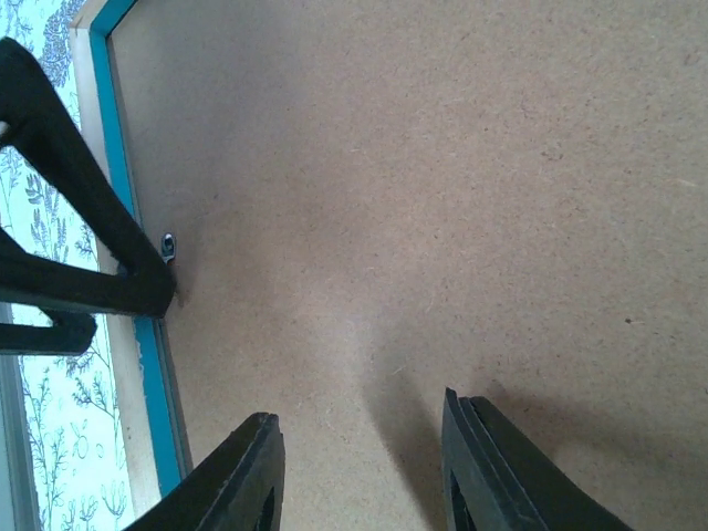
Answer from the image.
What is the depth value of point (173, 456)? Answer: Roughly 15.5 centimeters.
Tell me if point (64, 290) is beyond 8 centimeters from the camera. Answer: Yes.
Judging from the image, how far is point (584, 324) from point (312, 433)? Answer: Roughly 7.4 centimeters.
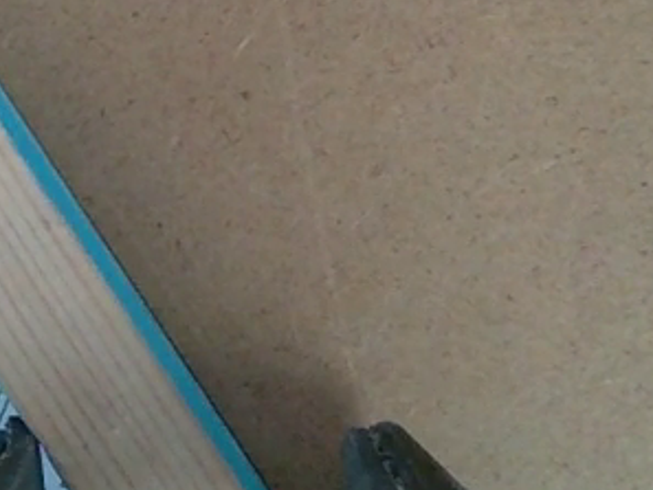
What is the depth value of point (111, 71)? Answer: Roughly 10.3 centimeters.
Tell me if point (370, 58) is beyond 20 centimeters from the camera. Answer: No.
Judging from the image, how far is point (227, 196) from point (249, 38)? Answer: Roughly 1.8 centimeters.
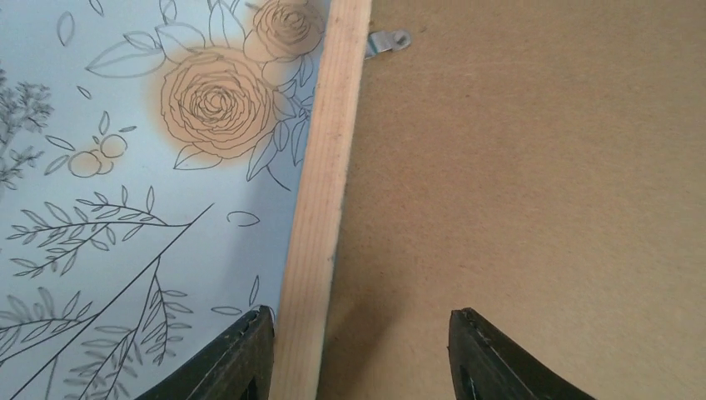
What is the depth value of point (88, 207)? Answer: Roughly 11.6 centimeters.
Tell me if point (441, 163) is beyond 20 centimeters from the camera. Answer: No.
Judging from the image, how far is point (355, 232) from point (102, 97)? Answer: Roughly 9.9 centimeters.
